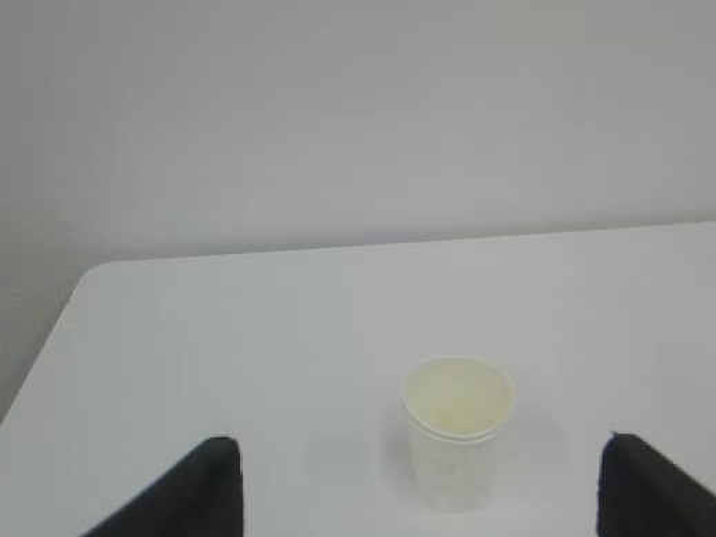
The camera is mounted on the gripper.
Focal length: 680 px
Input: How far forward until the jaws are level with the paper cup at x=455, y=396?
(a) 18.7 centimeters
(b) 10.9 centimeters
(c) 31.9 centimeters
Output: c
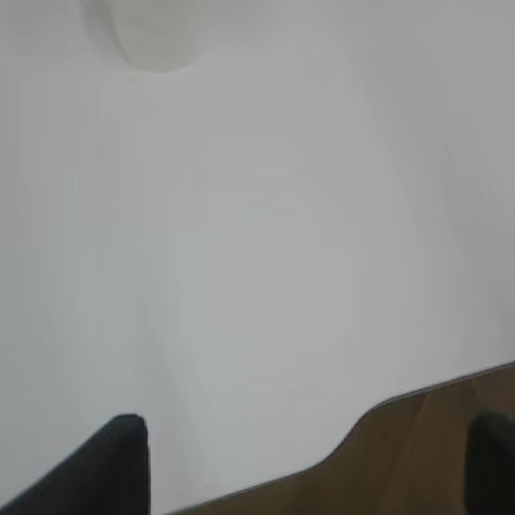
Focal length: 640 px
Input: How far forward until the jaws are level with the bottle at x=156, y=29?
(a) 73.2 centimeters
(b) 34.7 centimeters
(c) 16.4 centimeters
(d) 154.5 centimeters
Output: b
